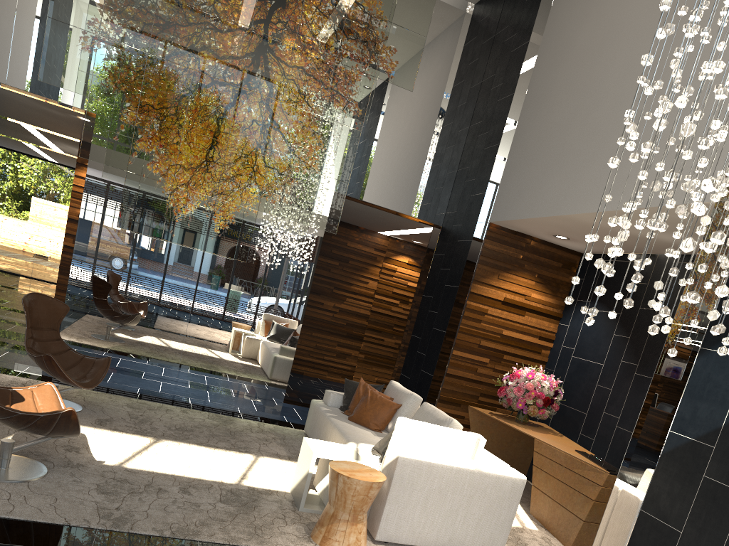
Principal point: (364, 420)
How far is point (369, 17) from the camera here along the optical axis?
6.49 meters

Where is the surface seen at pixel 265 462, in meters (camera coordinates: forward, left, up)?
(5.44, 0.87, -0.37)

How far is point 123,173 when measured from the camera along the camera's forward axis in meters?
7.05

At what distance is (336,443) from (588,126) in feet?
12.0

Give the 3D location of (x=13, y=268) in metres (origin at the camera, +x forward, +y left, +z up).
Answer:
(14.95, 8.54, 3.70)

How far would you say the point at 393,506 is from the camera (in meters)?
4.21

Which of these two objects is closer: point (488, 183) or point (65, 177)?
point (488, 183)

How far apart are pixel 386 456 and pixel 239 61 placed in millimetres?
4589

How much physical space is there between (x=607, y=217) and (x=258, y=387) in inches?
185

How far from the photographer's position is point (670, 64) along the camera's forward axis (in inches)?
94.4

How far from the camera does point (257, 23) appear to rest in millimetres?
6218

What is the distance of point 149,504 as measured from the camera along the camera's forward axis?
393 centimetres

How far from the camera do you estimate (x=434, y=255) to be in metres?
8.29

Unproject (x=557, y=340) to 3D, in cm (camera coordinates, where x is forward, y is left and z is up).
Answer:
(751, -236, 98)

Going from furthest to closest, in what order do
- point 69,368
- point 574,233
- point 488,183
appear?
point 488,183 > point 574,233 > point 69,368

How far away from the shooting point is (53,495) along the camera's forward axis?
3.70 metres

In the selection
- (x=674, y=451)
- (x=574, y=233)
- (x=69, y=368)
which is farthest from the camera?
(x=574, y=233)

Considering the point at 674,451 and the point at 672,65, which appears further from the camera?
the point at 674,451

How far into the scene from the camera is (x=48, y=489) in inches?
148

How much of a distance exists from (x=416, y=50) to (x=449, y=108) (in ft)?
4.19

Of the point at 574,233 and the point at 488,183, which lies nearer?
the point at 574,233

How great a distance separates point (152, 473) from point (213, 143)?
3.79 m

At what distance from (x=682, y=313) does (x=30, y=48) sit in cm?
695
